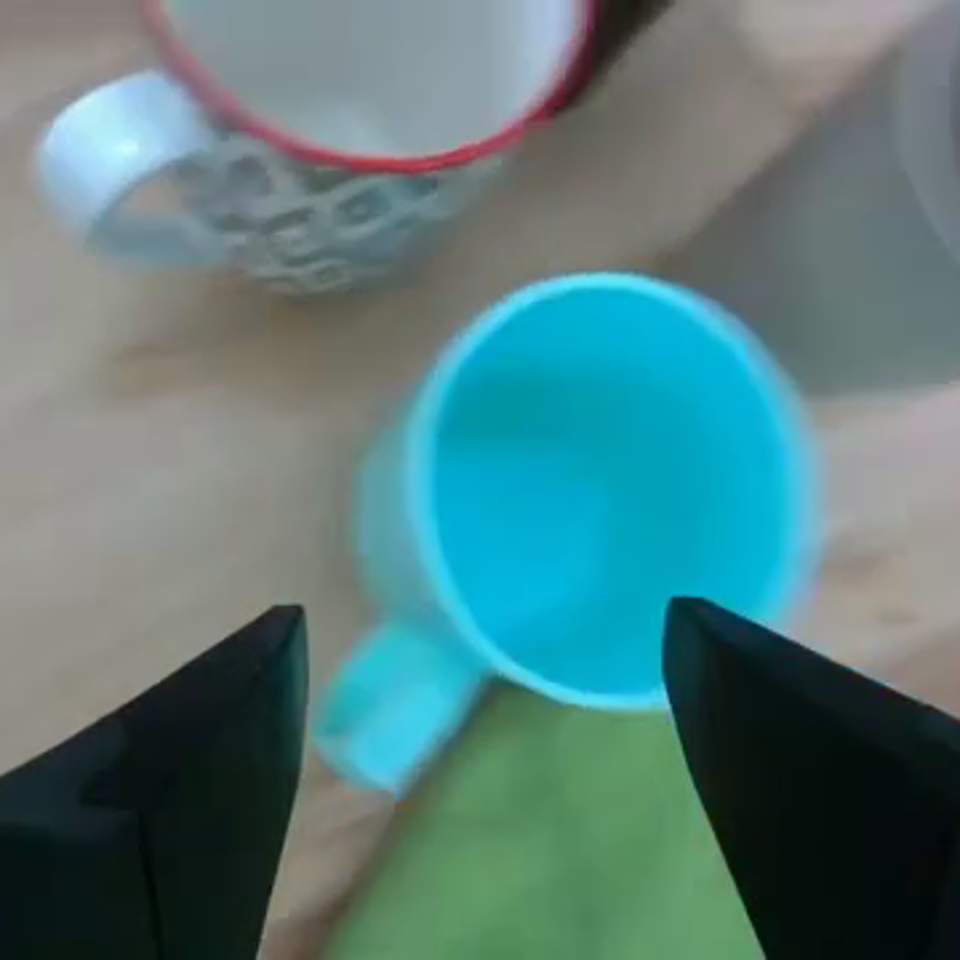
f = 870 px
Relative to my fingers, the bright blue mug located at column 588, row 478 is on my right.
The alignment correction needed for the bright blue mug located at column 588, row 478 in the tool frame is 4.3 cm to the right and 2.8 cm down.
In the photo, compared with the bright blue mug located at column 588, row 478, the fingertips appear lower.
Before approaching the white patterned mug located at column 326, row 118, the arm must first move 2.4 cm to the left and 6.5 cm up.
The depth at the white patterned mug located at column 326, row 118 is 15.0 cm.
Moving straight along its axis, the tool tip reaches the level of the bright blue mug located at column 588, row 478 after 14.0 cm.
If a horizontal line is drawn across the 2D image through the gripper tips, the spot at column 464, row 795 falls below it.
